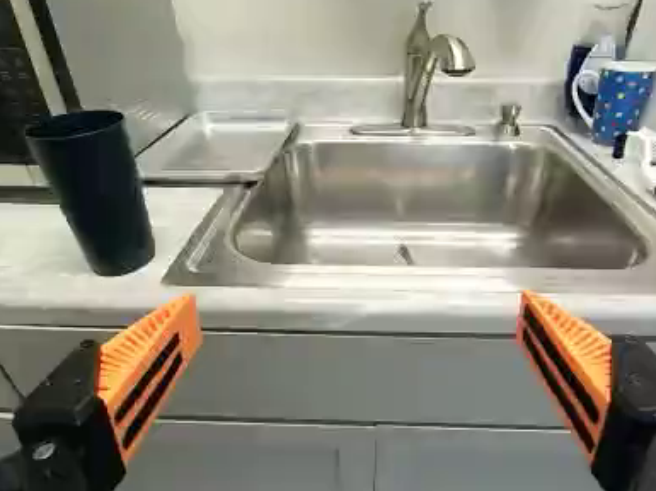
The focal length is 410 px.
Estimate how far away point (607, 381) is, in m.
0.122
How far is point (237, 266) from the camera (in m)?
0.470
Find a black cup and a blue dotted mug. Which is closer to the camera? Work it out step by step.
Black cup: at (84, 152), depth: about 38.4 cm
Blue dotted mug: at (624, 82), depth: about 70.1 cm
Depths: 38.4 < 70.1
Closer to the camera: black cup
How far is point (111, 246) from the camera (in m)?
0.446
